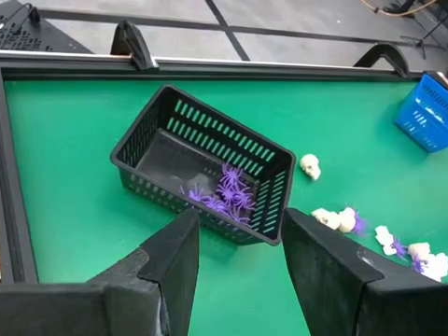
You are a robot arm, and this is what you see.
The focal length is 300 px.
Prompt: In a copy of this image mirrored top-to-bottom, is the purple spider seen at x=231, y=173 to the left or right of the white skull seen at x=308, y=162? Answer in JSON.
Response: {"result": "left"}

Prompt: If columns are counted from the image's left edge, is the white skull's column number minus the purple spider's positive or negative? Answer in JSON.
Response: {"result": "positive"}

